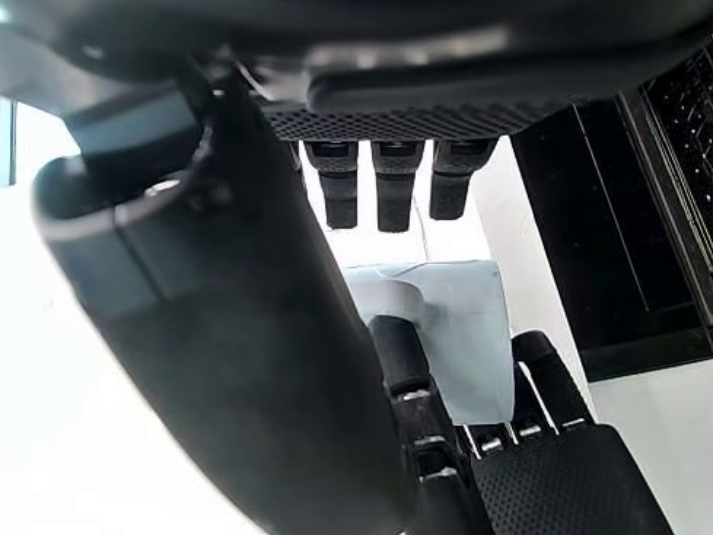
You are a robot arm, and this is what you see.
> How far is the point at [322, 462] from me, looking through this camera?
~0.068 m.
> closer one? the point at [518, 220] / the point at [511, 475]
The point at [511, 475].
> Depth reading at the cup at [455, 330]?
~0.178 m.
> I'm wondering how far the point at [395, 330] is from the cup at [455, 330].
~0.025 m.
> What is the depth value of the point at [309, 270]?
~0.060 m.
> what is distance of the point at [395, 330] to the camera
~0.174 m.
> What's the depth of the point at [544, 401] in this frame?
~0.203 m.
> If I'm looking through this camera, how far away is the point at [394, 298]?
~0.181 m.
